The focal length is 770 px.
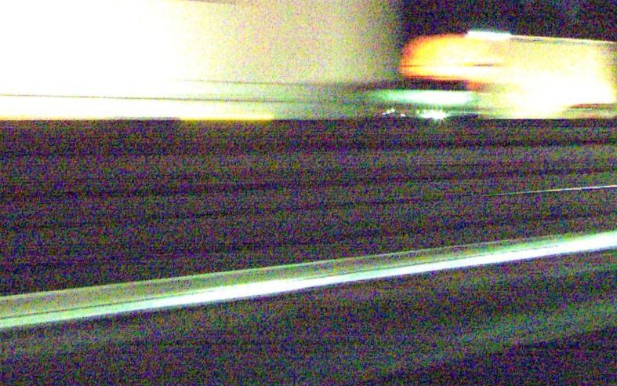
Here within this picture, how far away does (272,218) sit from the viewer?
4360 mm

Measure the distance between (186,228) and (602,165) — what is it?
3.53 meters

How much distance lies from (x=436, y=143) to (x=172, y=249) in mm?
2005

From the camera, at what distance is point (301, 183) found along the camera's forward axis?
4509mm

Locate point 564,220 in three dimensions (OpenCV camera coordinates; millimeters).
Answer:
(1850, 181, 5745)

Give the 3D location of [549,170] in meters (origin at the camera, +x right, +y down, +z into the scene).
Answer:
(1.72, -0.16, 5.63)

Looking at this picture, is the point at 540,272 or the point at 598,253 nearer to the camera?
the point at 540,272

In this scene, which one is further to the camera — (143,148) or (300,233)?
(300,233)

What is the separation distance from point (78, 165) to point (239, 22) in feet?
28.9

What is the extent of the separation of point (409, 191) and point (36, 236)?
229 cm

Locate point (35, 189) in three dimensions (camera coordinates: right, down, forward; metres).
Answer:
(-1.30, -0.02, 3.66)

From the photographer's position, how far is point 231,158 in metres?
4.16

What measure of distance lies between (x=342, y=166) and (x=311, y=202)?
0.27 meters

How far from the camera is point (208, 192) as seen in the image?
164 inches

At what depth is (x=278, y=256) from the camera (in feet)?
14.4

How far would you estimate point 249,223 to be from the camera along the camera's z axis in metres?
4.21

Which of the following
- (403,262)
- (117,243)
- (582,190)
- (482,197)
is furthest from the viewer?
(403,262)

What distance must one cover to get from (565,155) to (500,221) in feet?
2.41

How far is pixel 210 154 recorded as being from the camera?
4.03m

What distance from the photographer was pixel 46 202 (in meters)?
3.63

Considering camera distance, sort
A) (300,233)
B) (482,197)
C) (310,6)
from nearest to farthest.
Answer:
(300,233), (482,197), (310,6)

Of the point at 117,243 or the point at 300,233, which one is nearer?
the point at 117,243

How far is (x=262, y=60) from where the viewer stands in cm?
1240
